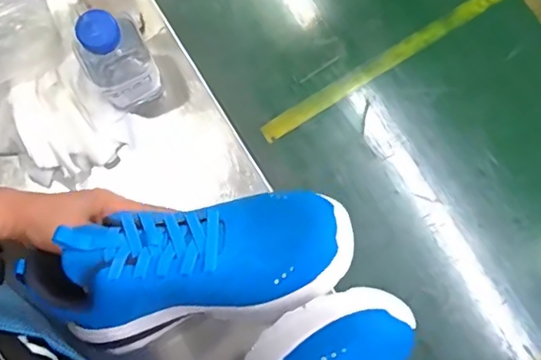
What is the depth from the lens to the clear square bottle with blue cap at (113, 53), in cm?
49.6
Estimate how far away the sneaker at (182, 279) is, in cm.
40.7
